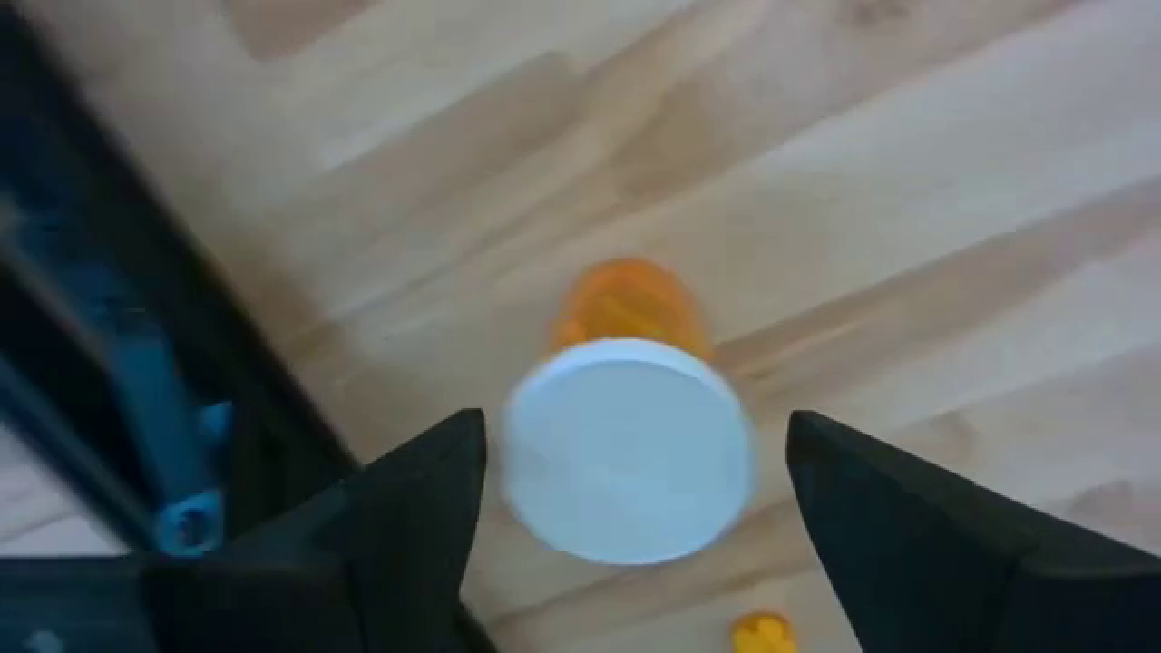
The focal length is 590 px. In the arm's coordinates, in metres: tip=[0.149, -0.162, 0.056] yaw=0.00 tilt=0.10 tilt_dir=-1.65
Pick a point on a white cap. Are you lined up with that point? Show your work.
White cap: at (626, 456)
Going straight down, the gripper lands at: (639, 434)
Offset right in the picture ≈ -0.003 m
Offset up in the picture ≈ -0.001 m
Picture right, in the arm's axes = (cos(yaw), sin(yaw)) = (cos(0.00), sin(0.00)) = (1.000, 0.000)
Picture up, in the arm's axes = (-sin(yaw), cos(yaw)) = (0.000, 1.000)
Move = offset right * picture right + offset up * picture up = -0.003 * (1.000, 0.000) + (-0.001) * (0.000, 1.000) = (-0.003, -0.001) m
Goal = tip + move = (0.149, -0.162) + (-0.003, -0.001) = (0.146, -0.163) m
Distance to move = sqrt((-0.003)^2 + (-0.001)^2) = 0.003 m
Lined up (within 0.02 m)? 0.003 < 0.02, so yes
